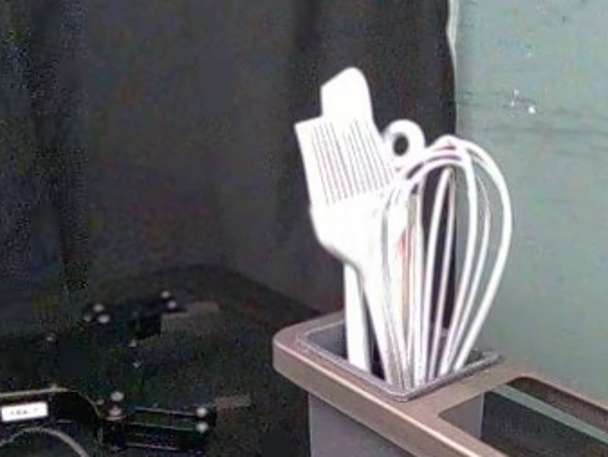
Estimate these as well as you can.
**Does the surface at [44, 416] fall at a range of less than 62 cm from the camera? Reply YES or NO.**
YES.

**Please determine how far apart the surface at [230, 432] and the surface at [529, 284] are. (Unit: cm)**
About 50.7 cm.

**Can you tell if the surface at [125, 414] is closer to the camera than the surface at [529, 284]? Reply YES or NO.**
YES.

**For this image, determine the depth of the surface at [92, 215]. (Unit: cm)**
About 81.0 cm.

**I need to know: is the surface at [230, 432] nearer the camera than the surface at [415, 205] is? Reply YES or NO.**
NO.

